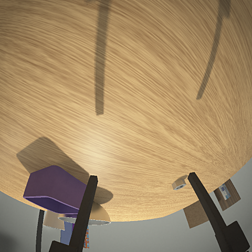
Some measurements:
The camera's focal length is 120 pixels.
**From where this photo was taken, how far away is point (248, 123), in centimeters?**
18.1 cm

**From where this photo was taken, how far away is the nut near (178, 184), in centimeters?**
24.6 cm

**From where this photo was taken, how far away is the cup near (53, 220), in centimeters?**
26.0 cm

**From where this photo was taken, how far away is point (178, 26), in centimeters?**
7.3 cm

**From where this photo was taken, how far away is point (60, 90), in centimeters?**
9.7 cm

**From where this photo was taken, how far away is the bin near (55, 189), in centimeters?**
13.2 cm

